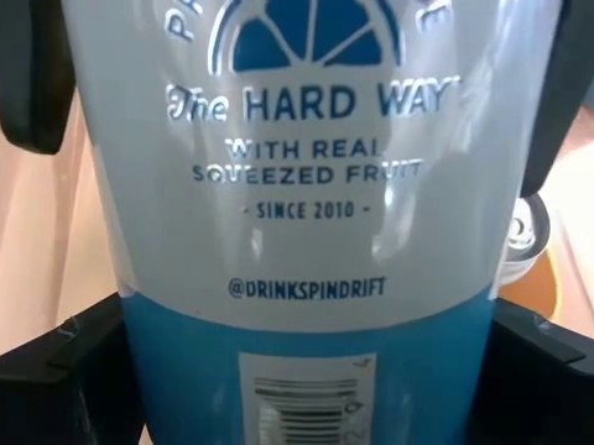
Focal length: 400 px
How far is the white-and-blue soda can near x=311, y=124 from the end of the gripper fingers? 72 mm.
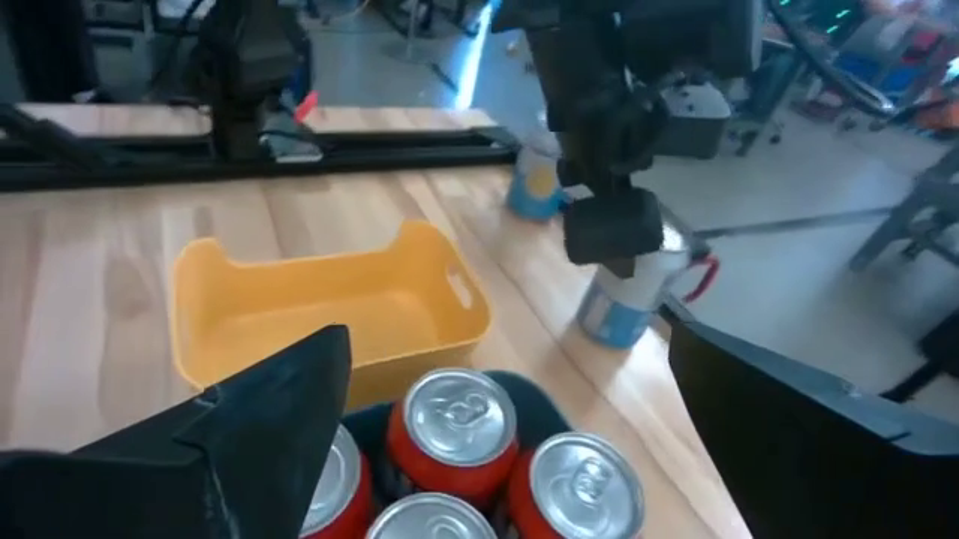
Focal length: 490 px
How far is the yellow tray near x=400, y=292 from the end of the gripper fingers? 345 mm.
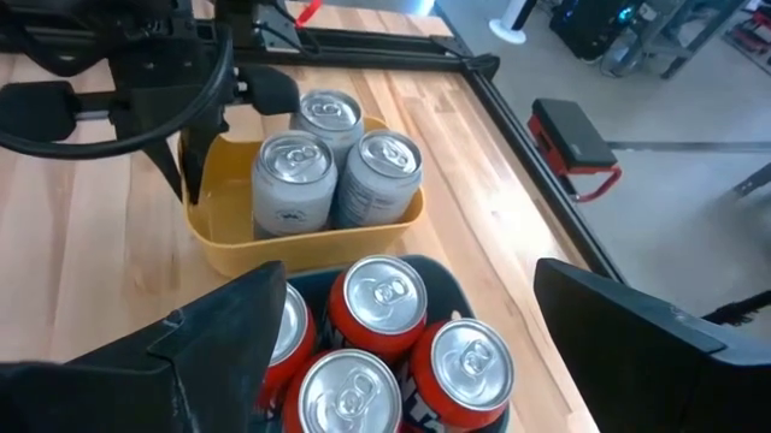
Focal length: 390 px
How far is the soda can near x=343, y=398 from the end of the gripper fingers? 123 mm.
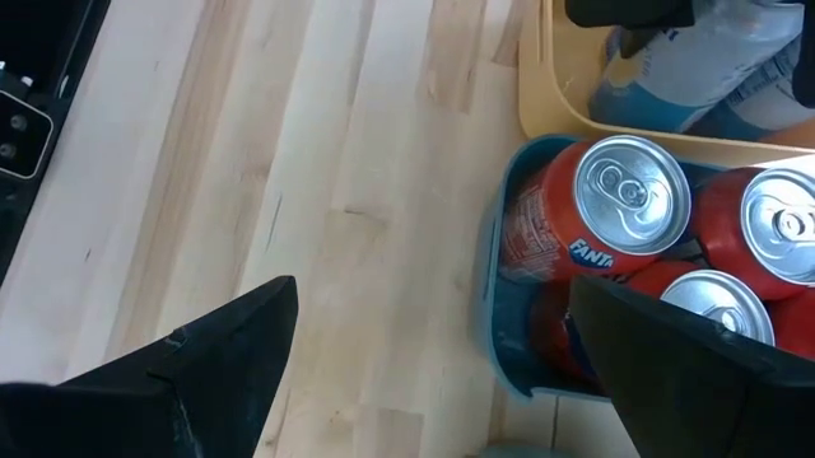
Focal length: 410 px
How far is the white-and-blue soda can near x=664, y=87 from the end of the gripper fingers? 204 mm.
